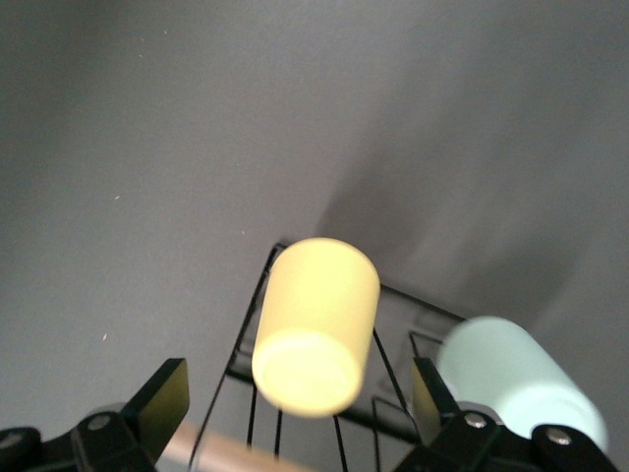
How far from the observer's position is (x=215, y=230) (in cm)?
33.3

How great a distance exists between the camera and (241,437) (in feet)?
1.217

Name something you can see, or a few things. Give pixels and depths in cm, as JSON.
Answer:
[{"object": "mint cup", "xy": [511, 378], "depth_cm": 20.9}, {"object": "yellow cup", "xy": [319, 315], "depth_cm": 19.4}]

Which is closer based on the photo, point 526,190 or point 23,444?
point 23,444

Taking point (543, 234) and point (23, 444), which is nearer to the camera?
point (23, 444)

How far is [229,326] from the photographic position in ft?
1.148

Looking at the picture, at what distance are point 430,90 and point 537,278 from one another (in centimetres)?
19.6

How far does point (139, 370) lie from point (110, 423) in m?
0.284

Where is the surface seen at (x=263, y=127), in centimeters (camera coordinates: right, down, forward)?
(-4.5, -9.2, 31.8)

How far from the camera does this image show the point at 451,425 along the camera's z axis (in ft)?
0.342

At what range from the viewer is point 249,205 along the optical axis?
330 millimetres

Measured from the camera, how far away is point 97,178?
323 mm

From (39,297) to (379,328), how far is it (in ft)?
1.021

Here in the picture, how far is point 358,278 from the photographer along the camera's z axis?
22.6cm

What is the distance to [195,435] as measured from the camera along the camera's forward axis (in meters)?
0.184

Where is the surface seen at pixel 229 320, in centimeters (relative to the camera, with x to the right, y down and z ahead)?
(-8.0, 7.6, 34.9)

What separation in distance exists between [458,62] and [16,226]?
1.323 feet

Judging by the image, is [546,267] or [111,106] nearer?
[111,106]
